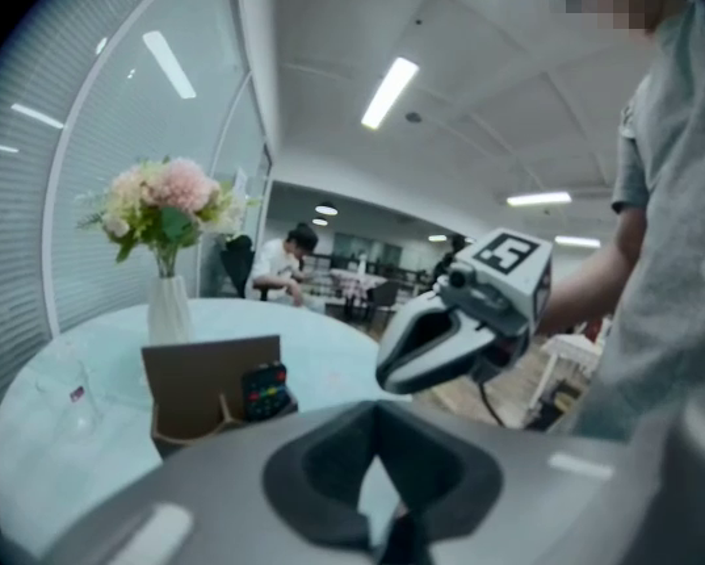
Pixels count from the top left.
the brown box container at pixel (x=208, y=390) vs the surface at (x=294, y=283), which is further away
surface at (x=294, y=283)
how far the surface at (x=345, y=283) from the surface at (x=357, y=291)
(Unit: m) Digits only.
0.2
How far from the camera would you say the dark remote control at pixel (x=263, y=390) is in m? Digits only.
0.2
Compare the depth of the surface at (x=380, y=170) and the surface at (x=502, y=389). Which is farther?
surface at (x=380, y=170)
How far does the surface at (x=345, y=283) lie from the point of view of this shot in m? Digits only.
3.2
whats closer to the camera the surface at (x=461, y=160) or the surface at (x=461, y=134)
surface at (x=461, y=134)
